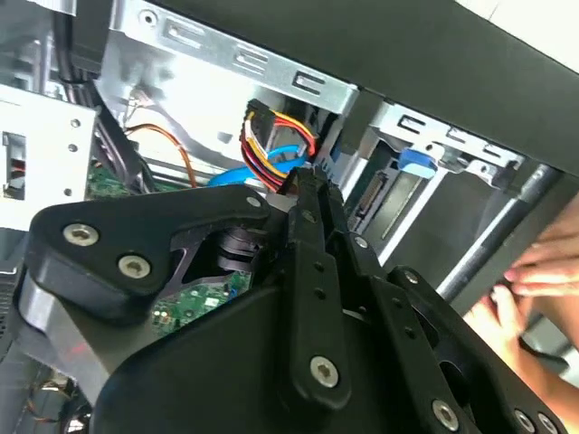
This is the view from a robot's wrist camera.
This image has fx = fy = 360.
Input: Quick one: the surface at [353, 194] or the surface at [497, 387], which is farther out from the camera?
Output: Between the surface at [497, 387] and the surface at [353, 194], the more distant from the lens is the surface at [353, 194].
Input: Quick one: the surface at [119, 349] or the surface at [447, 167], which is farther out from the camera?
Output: Between the surface at [447, 167] and the surface at [119, 349], the more distant from the lens is the surface at [447, 167].
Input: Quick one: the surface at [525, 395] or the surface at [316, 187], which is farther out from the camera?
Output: Between the surface at [316, 187] and the surface at [525, 395], the more distant from the lens is the surface at [316, 187].
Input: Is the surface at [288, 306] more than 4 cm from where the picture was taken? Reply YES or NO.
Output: YES
